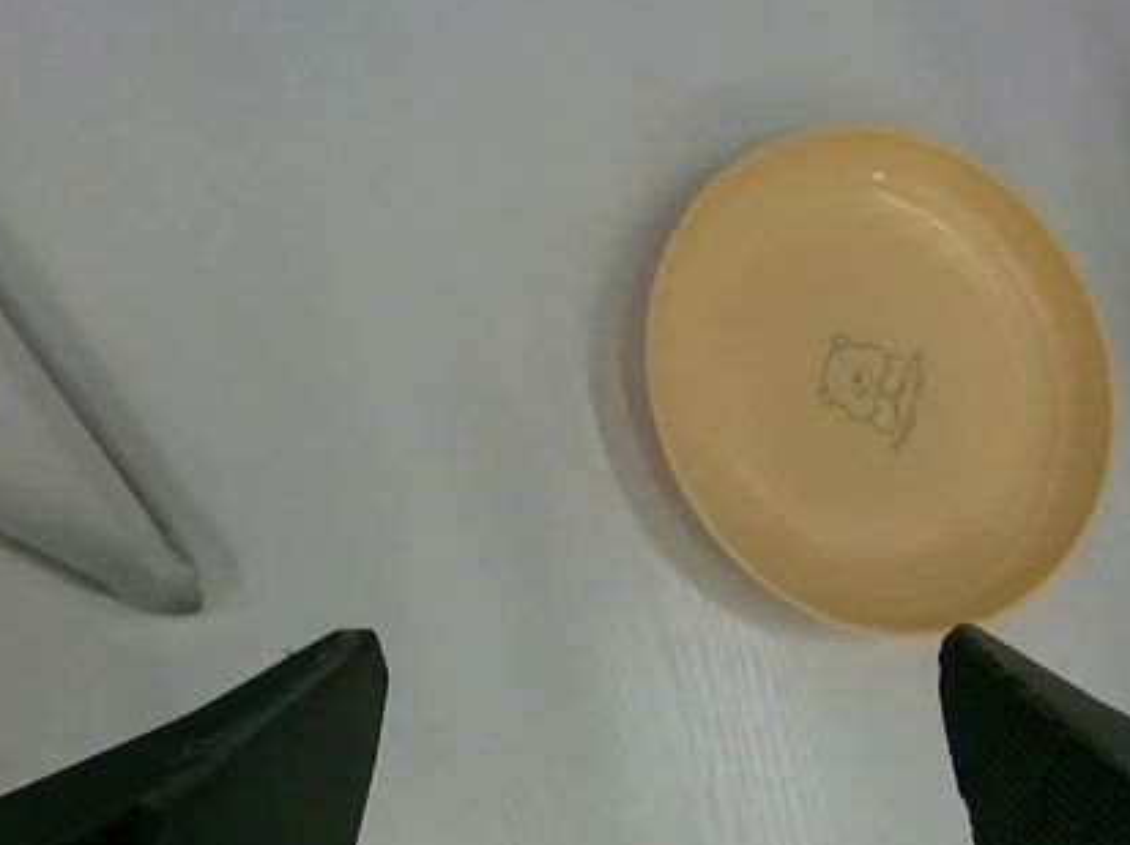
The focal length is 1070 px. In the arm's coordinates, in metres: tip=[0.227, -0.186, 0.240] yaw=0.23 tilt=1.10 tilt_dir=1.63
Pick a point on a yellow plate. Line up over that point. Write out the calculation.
Yellow plate: at (879, 351)
Where the gripper would land: (449, 697)
Gap right in the picture ≈ 0.164 m
Gap up in the picture ≈ 0.137 m
Picture right, in the arm's axes = (cos(yaw), sin(yaw)) = (cos(0.23), sin(0.23)) = (0.974, 0.228)
Picture up, in the arm's axes = (-sin(yaw), cos(yaw)) = (-0.228, 0.974)
Move = gap right · picture right + gap up · picture up = 0.164 · (0.974, 0.228) + 0.137 · (-0.228, 0.974) = (0.128, 0.171) m
New position = tip + move = (0.227, -0.186) + (0.128, 0.171) = (0.355, -0.015) m
Distance to move = √(0.128² + 0.171²) = 0.214 m
Already lined up (within 0.02 m)? 0.214 ≥ 0.02, so no
